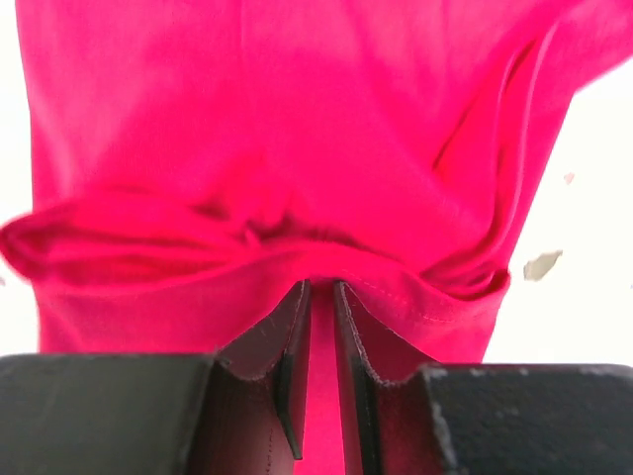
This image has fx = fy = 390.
Question: Of the two, pixel 356,64 and pixel 207,350, which is closest to the camera?
Answer: Looks like pixel 356,64.

Question: From the camera, how far is pixel 379,269 (millimeters)?
Answer: Pixel 379,269 sits about 151 mm away.

Question: Estimate how far from the lens pixel 282,33 is. I need it in millimeters.
Answer: About 129 mm.

Question: How far into the scene is pixel 244,121, counting from the camera (millimeters)?
Answer: It's about 145 mm away.

Question: Camera distance of pixel 406,238 (millimeters)?
Answer: About 147 mm.

Question: How far does the camera sit from pixel 306,185 (millimeters)?
Answer: 148 mm, roughly.

